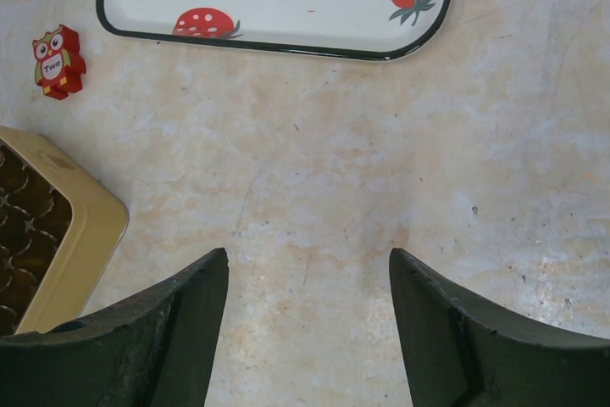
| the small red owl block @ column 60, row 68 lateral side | Left. |
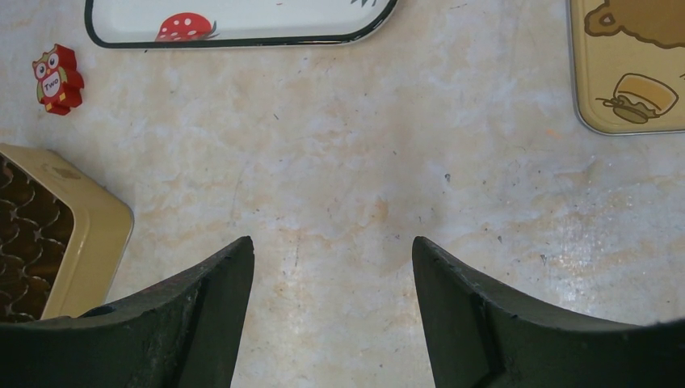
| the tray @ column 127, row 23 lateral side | Left. |
